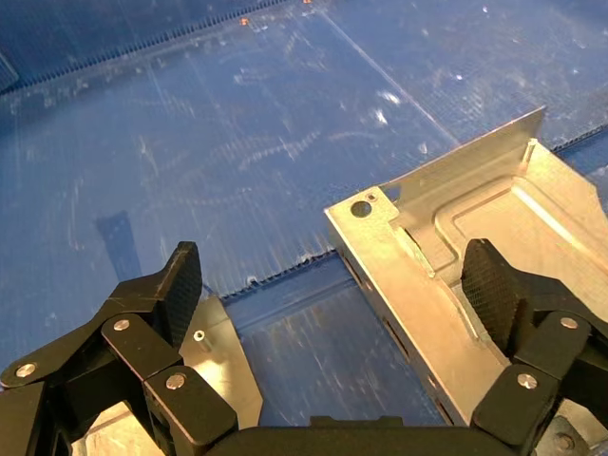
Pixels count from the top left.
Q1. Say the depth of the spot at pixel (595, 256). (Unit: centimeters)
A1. 16.0

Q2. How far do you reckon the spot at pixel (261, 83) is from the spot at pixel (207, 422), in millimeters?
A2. 220

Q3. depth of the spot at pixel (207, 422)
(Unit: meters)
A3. 0.074

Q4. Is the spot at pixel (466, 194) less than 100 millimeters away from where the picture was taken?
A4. no

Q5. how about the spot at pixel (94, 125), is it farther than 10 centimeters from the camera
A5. yes

